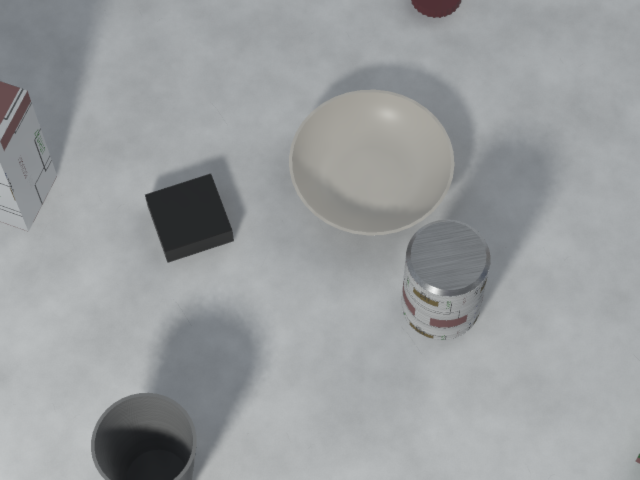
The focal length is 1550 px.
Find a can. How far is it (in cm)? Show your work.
Position in the image: (444, 279)
Opposite edges: (404, 275), (485, 283)
Apparent span = √((485 − 404)² + (283 − 275)²) = 81 px
Actual span ≈ 7.1 cm
Distance from the camera = focal length × actual span ÷ apparent span = 1550 × 7.1 ÷ 81 = 135.9 cm
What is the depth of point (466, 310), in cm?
138.0
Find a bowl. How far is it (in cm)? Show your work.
Position in the image: (371, 162)
Opposite edges: (289, 162), (453, 162)
Apparent span = 453 − 289 = 164 px
Actual span ≈ 15.6 cm
Distance from the camera = focal length × actual span ÷ apparent span = 1550 × 15.6 ÷ 164 = 147.4 cm
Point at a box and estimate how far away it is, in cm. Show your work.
Position in the image: (189, 218)
Opposite edges: (178, 184), (201, 251)
Apparent span = √((201 − 178)² + (251 − 184)²) = 71 px
Actual span ≈ 6.8 cm
Distance from the camera = focal length × actual span ÷ apparent span = 1550 × 6.8 ÷ 71 = 148.5 cm
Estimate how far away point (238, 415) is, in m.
1.406
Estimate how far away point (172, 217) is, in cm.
146.4
